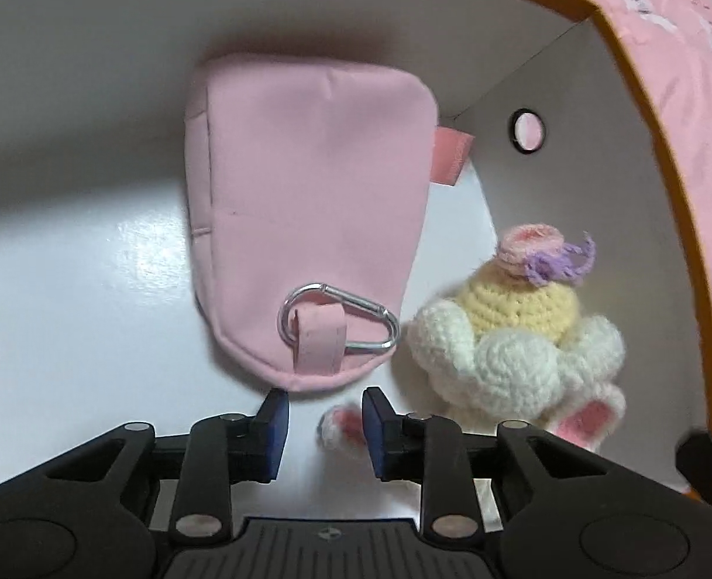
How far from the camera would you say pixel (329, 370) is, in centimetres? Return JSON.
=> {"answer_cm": 15.8}
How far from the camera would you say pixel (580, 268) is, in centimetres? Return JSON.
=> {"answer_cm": 16.5}
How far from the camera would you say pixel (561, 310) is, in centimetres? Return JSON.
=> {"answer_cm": 16.0}
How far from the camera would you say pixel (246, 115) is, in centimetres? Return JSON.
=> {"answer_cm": 13.2}
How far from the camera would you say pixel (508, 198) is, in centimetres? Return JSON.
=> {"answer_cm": 22.2}
